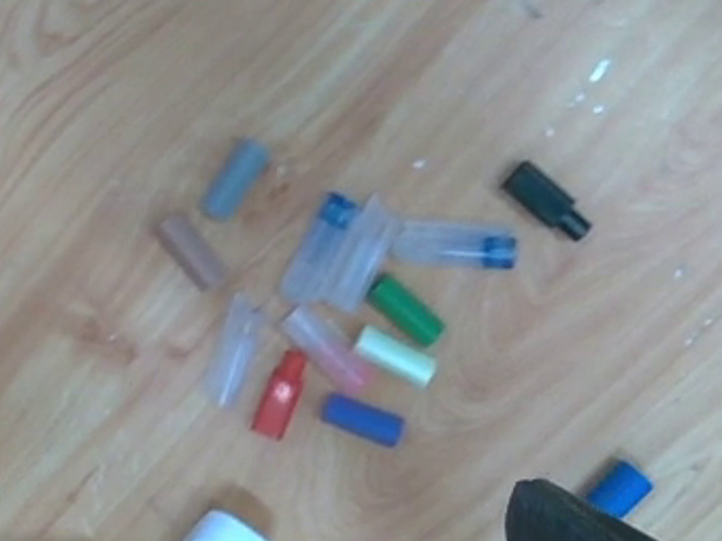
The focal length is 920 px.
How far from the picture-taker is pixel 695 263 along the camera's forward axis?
1.166 ft

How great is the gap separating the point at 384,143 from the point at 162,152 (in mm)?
83

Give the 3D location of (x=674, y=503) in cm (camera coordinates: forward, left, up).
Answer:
(36.3, -11.9, -9.0)

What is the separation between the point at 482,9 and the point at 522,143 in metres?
0.05

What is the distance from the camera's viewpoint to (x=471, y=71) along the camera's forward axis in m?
0.35

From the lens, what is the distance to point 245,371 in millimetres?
354

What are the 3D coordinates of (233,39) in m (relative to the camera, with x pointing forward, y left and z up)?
(0.347, 0.048, 0.085)

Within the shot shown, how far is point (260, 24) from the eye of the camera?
0.35 m

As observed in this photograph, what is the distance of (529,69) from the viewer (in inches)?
13.74

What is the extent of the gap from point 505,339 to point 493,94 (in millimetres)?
90

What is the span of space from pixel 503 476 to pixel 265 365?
0.10 m

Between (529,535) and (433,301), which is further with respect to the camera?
(433,301)

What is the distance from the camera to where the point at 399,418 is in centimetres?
35.4

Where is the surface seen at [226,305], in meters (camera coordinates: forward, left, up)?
(0.354, 0.052, -0.014)

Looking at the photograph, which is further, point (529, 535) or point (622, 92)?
point (622, 92)

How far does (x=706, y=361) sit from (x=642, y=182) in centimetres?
7.1

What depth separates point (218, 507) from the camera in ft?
1.18

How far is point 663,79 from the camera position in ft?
1.15

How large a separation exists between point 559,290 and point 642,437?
65mm

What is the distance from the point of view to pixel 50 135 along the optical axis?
1.143ft
